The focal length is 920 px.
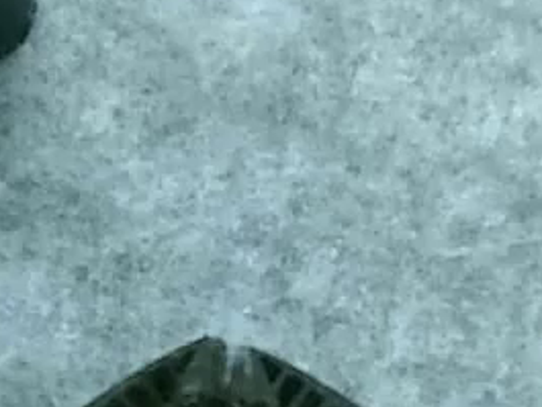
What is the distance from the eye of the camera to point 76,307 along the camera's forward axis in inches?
5.68

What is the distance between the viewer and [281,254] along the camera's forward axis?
5.56 inches

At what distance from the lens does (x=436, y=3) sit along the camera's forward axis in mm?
143

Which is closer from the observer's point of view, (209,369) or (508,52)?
(209,369)

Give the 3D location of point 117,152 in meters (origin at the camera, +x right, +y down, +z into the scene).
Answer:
(-0.024, -0.008, 0.147)

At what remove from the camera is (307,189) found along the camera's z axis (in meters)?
0.142

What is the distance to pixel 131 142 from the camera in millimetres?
147

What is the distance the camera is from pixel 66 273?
0.145 m

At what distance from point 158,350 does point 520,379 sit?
54 mm

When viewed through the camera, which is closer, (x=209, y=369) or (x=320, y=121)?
(x=209, y=369)

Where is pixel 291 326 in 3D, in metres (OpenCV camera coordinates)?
(0.003, 0.019, 0.139)

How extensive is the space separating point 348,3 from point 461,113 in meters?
0.025

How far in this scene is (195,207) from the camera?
144 millimetres

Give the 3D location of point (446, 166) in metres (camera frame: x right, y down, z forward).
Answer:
(0.027, -0.006, 0.139)

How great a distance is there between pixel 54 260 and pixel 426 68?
0.065 metres

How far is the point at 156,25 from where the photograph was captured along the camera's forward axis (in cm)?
14.9

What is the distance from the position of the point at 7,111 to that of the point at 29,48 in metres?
0.011

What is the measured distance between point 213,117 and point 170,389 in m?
0.047

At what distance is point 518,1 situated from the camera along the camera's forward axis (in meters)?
0.142

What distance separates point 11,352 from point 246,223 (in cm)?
4.1

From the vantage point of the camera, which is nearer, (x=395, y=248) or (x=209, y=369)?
(x=209, y=369)
